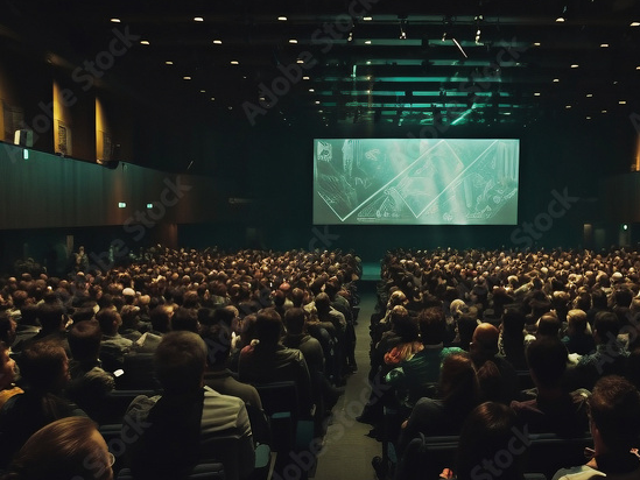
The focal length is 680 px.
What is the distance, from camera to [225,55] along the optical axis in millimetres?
18770

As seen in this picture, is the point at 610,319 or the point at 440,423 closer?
the point at 440,423

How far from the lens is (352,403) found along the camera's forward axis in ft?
24.2

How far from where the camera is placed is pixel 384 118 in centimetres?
2966

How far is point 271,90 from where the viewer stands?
74.3 ft

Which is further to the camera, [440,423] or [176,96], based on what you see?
[176,96]

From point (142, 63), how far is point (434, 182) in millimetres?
11380

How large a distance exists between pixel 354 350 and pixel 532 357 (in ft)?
24.4

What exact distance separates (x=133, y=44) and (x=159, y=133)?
9051 mm

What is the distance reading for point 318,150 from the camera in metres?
27.1

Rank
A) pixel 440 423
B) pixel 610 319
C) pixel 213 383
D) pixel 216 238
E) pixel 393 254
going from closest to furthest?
1. pixel 440 423
2. pixel 213 383
3. pixel 610 319
4. pixel 393 254
5. pixel 216 238

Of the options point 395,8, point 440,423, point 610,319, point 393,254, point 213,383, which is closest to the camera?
point 440,423

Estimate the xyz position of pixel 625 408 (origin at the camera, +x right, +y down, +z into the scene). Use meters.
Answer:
(0.99, 0.54, 2.11)

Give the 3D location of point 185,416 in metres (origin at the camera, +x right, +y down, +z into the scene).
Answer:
(-0.50, 0.67, 2.60)

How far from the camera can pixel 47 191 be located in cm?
1645

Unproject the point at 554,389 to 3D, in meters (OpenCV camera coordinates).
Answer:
(1.08, 0.69, 3.03)

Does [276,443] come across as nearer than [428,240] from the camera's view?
Yes

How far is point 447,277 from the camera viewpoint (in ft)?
39.1

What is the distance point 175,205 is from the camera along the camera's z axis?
25.5m

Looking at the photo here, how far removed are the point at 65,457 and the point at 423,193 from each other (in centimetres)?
2534

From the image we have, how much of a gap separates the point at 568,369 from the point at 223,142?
2901cm

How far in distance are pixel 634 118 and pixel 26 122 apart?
67.1ft

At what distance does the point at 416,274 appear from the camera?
13661 mm
